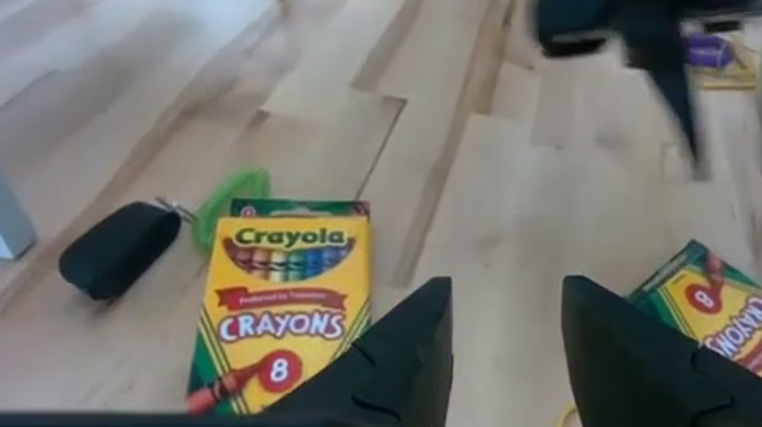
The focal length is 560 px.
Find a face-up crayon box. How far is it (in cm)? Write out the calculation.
Location: (287, 294)
Edges: (201, 315), (369, 315)
Apparent size = 369 - 201 = 168 px
Physical size: about 7.0 cm
Distance = focal length * physical size / apparent size = 560 * 7.0 / 168 = 23.3 cm
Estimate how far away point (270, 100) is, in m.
0.367
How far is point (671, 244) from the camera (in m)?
0.311
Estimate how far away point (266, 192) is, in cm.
30.3
